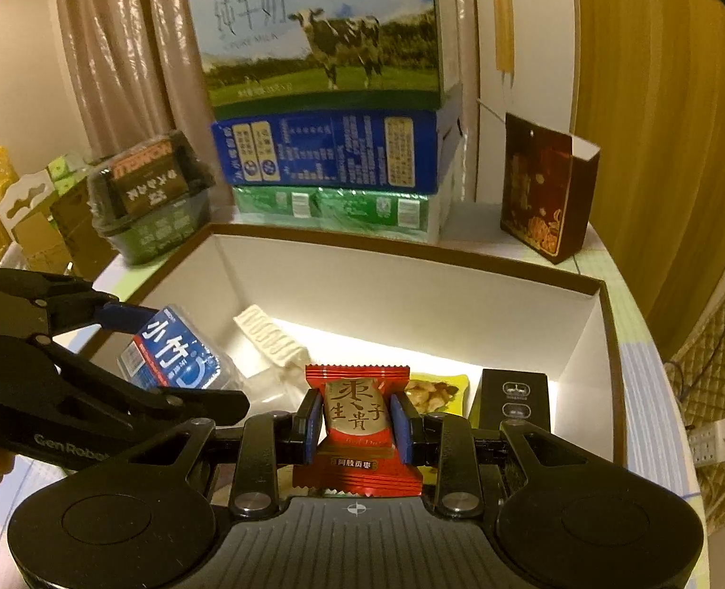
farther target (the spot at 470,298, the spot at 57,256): The spot at 57,256.
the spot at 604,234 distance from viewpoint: 20.5 inches.
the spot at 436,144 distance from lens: 12.4 inches.
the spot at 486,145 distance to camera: 46.7 inches.
